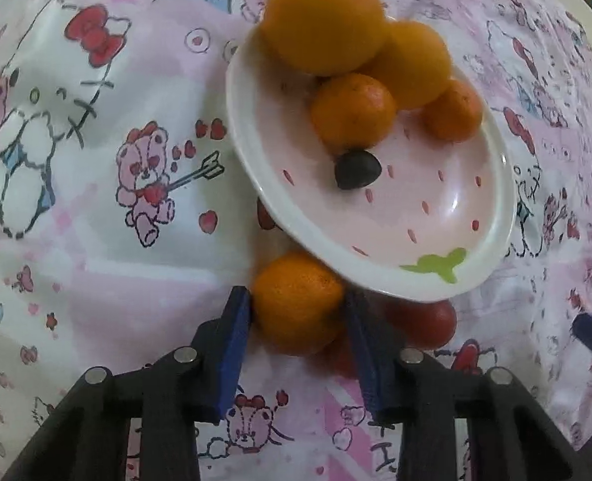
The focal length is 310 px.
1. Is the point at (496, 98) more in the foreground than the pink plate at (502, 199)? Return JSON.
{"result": false}
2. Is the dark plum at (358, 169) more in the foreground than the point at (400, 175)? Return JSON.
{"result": true}
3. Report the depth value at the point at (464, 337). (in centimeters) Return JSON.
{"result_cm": 16.4}
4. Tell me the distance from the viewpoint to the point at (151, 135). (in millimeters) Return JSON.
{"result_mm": 120}
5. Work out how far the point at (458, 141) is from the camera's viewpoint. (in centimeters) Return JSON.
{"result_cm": 18.4}
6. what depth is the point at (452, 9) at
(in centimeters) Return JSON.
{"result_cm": 22.8}
